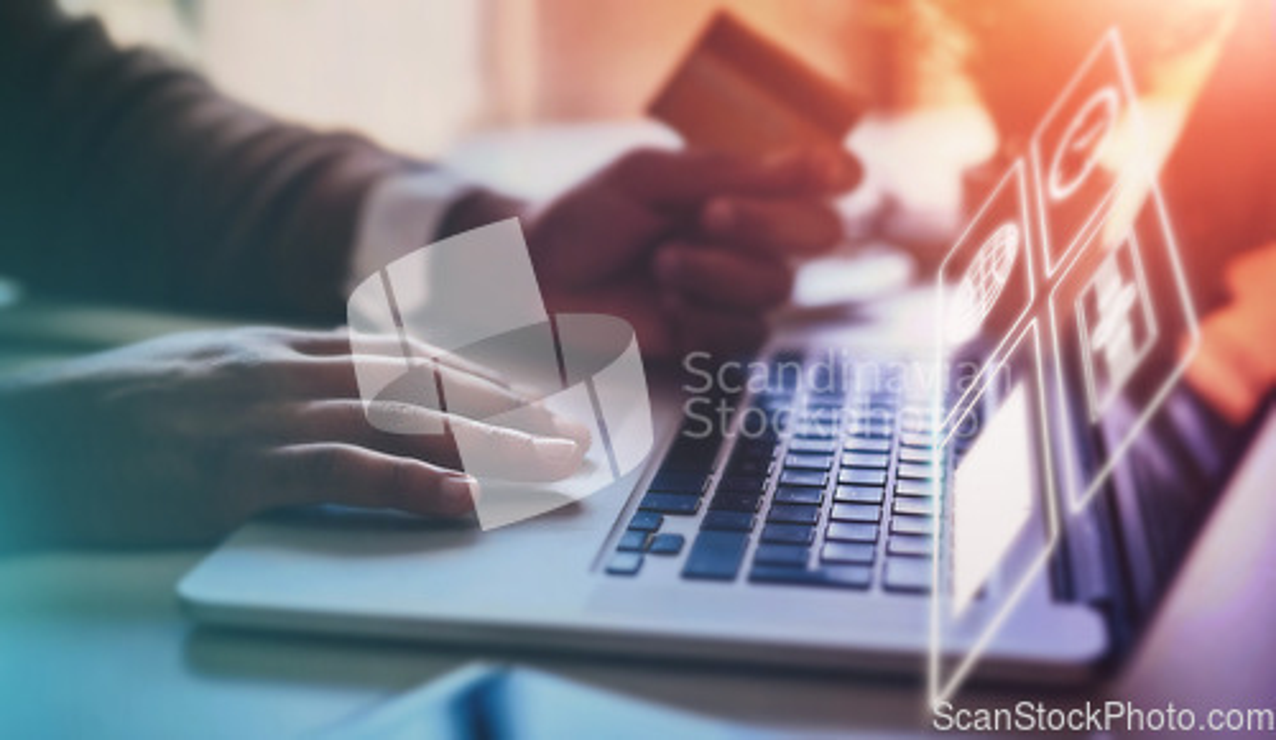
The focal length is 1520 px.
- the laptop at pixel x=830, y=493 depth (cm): 44.5
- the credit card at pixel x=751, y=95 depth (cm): 58.6
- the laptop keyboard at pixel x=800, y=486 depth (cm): 44.8
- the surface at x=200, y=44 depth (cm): 67.5
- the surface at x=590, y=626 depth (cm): 38.1
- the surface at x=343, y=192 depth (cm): 68.0
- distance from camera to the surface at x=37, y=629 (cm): 41.1
